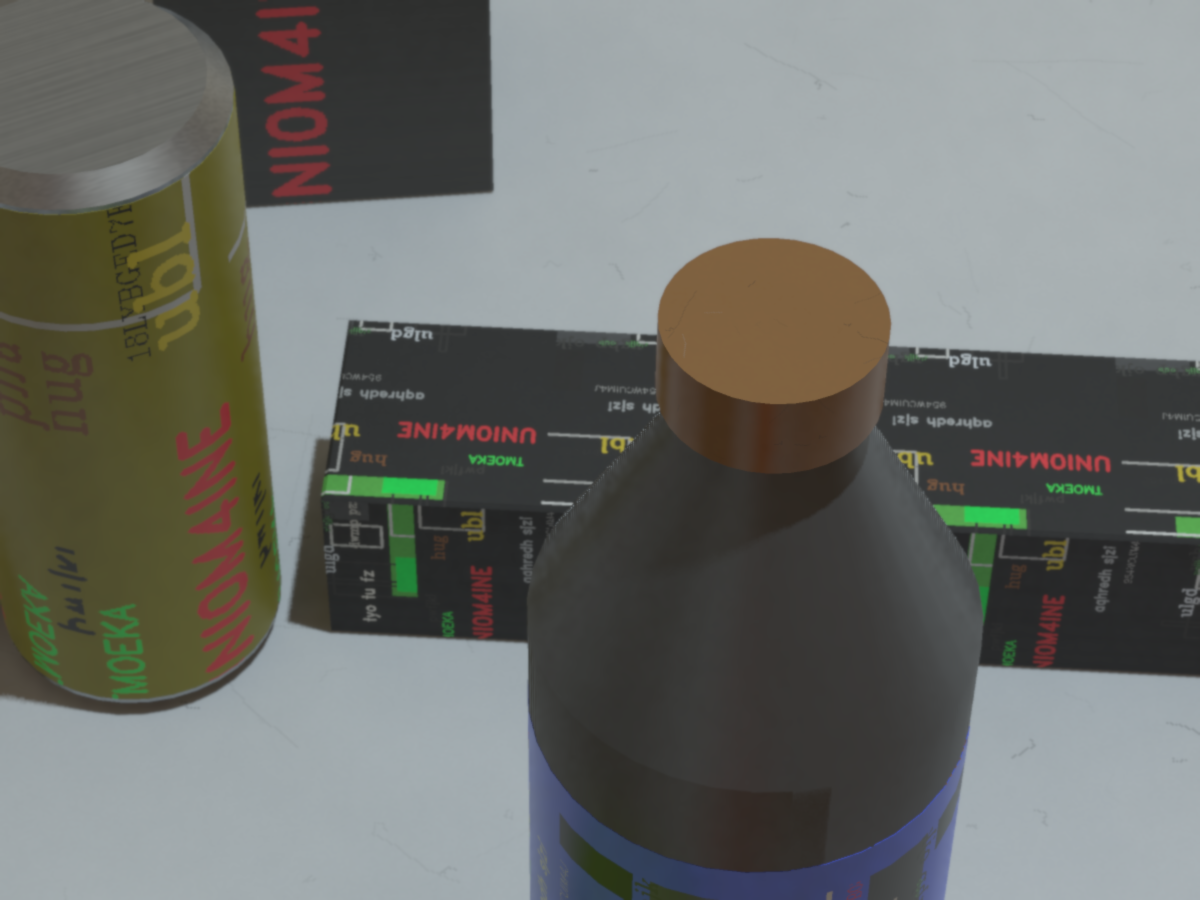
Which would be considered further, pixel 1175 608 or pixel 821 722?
pixel 1175 608

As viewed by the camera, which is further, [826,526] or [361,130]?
[361,130]

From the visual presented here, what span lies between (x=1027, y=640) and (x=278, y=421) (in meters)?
0.159

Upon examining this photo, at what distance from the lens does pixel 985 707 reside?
62.3cm

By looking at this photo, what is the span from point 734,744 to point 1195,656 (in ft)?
0.667

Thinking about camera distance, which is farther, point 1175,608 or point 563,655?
point 1175,608

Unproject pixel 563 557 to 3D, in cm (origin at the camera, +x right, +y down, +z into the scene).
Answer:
(-0.5, 1.5, 46.0)

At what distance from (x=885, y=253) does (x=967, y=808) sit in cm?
14.6

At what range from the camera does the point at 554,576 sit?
461mm

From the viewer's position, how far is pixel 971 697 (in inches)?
18.40

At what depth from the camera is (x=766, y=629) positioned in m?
0.438

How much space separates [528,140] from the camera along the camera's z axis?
0.729 m

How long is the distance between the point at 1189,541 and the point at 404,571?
14.5 centimetres

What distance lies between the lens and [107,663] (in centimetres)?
60.9

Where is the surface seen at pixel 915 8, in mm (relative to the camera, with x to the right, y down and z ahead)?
(72, -101, 760)

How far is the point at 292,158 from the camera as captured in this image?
2.310ft

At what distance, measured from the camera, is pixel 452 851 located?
0.600 meters
